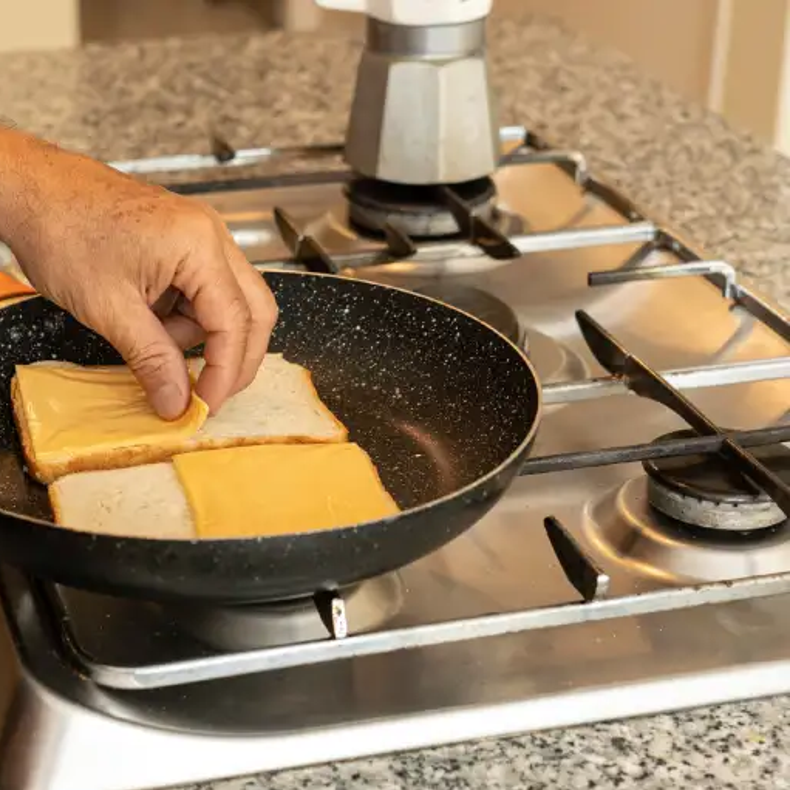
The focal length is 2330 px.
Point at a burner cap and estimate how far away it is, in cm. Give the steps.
Pixel: (413, 206)
Edges: (348, 209), (492, 203)
Apparent span = √((492 − 348)² + (209 − 203)²) = 144 px
Physical span ≈ 8.0 cm
Distance from the camera = focal length × physical span ÷ apparent span = 2330 × 8.0 ÷ 144 = 129.4 cm
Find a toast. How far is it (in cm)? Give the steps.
Pixel: (226, 493)
Edges: (53, 506), (381, 484)
Apparent span = √((381 − 53)² + (506 − 484)²) = 329 px
Physical span ≈ 13.5 cm
Distance from the camera = focal length × physical span ÷ apparent span = 2330 × 13.5 ÷ 329 = 95.6 cm
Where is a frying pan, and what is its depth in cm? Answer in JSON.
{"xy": [356, 365], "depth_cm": 111.1}
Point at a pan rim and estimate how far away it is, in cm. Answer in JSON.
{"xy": [218, 541], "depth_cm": 84.8}
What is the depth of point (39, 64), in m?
1.664
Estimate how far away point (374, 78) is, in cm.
127.6
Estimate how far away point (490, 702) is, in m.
0.899
